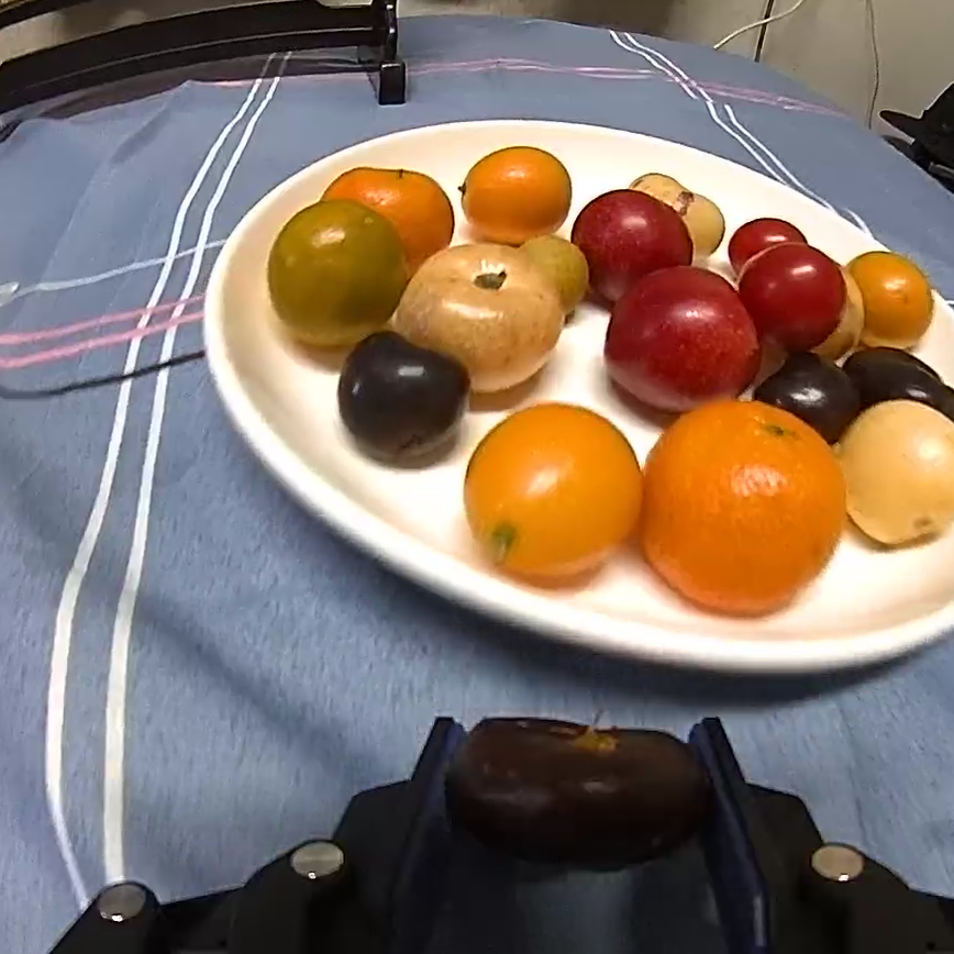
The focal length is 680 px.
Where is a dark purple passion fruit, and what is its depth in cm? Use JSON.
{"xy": [577, 794], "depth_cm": 8.8}
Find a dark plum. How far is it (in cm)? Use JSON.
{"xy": [401, 398], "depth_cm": 14.2}
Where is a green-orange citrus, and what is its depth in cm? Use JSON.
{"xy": [336, 273], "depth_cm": 14.8}
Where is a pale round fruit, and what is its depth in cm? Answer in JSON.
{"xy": [908, 472], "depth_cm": 15.4}
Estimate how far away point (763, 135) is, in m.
0.371
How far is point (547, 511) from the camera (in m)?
0.123
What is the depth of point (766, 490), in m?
0.127
